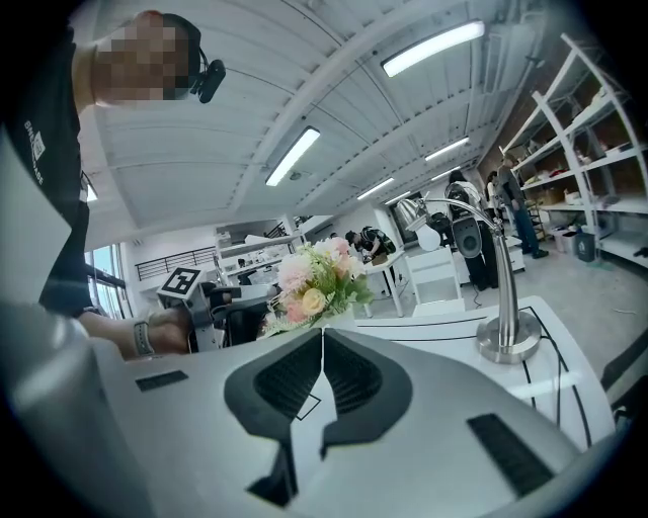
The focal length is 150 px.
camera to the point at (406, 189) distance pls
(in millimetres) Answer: 4624 millimetres
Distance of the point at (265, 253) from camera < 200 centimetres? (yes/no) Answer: No
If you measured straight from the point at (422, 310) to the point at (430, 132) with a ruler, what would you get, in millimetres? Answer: 3805 millimetres
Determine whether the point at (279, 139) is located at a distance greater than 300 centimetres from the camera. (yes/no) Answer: No
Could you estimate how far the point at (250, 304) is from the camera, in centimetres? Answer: 21.9 centimetres
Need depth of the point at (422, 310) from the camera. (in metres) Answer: 1.058 metres
